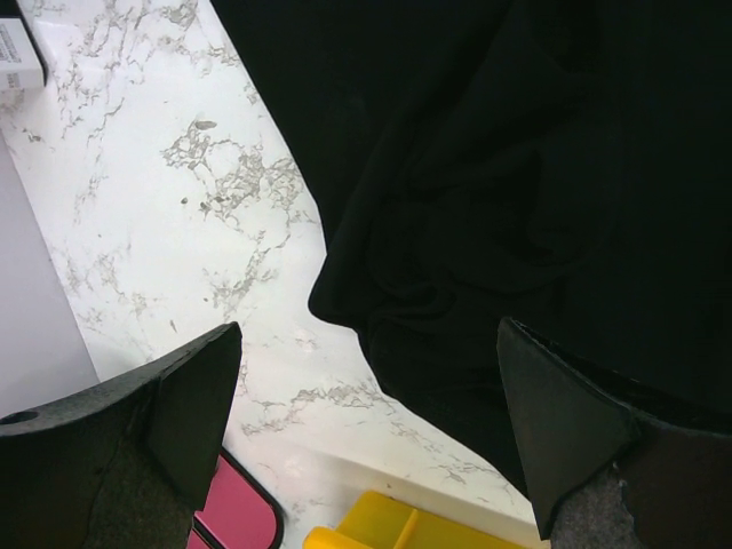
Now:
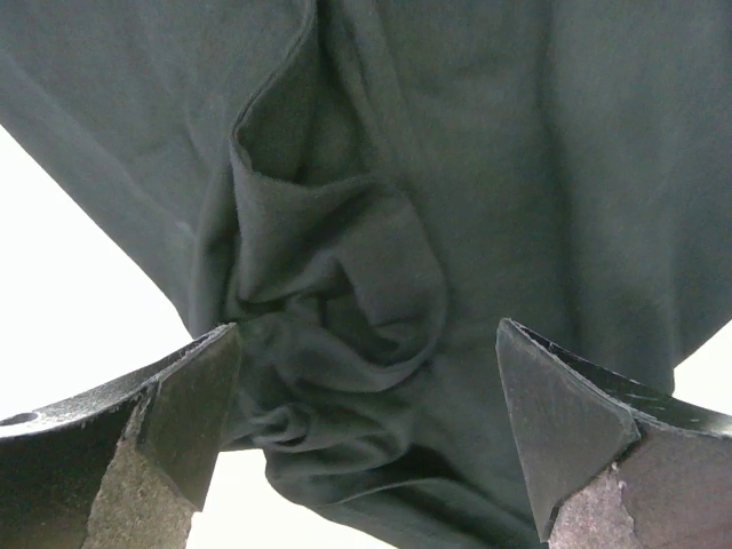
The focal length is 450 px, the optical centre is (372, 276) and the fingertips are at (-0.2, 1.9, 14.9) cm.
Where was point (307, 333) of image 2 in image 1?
[454, 227]
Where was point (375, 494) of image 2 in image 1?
[463, 392]
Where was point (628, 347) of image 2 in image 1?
out of view
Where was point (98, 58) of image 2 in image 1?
out of view
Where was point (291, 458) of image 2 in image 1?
[404, 335]
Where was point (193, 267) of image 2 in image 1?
[382, 137]
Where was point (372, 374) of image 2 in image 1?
[514, 274]
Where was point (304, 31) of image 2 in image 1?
out of view
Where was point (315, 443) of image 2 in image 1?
[431, 327]
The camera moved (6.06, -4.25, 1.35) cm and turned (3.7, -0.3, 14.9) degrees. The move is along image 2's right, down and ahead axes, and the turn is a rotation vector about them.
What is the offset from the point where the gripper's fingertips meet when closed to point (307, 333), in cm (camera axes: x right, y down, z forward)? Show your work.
Same point in image 1: (454, 227)
Lens distortion: small
Corrected for the turn = (454, 227) rotated by (-3.7, 0.3, -14.9) degrees = (444, 236)
Disparity in x = 444 − 307 = 137 px
Pixels from centre = 444 − 372 = 72 px
Depth = (focal length × move right − pixels from centre × move ahead) ÷ disparity = (450 × 6.06 − 72 × 1.35) ÷ 137 = (2727 − 97.2) ÷ 137 = 2629.8 ÷ 137 = 19.2 cm
Right of the camera = (x − centre x) × depth ÷ focal length = (307 − 372) × 19.2 ÷ 450 = -2.8 cm
Down from the camera = (y − centre y) × depth ÷ focal length = (333 − 276) × 19.2 ÷ 450 = 2.4 cm
Offset = (right, down, depth) − fingertips = (-2.8, 2.4, 19.2) − (-0.2, 1.9, 14.9) = (-2.6, 0.5, 4.3) cm
Is that point where the fingertips would close? no
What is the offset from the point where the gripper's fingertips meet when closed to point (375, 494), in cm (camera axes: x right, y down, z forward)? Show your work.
Same point in image 1: (463, 392)
Lens distortion: small
Corrected for the turn = (463, 392) rotated by (-3.7, 0.3, -14.9) degrees = (498, 395)
Disparity in x = 498 − 375 = 123 px
Pixels from centre = 498 − 372 = 126 px
Depth = (focal length × move right − pixels from centre × move ahead) ÷ disparity = (450 × 6.06 − 126 × 1.35) ÷ 123 = (2727 − 170.1) ÷ 123 = 2556.9 ÷ 123 = 20.8 cm
Right of the camera = (x − centre x) × depth ÷ focal length = (375 − 372) × 20.8 ÷ 450 = 0.1 cm
Down from the camera = (y − centre y) × depth ÷ focal length = (494 − 276) × 20.8 ÷ 450 = 10.1 cm
Offset = (right, down, depth) − fingertips = (0.1, 10.1, 20.8) − (-0.2, 1.9, 14.9) = (0.3, 8.2, 5.9) cm
Is that point where the fingertips would close? no
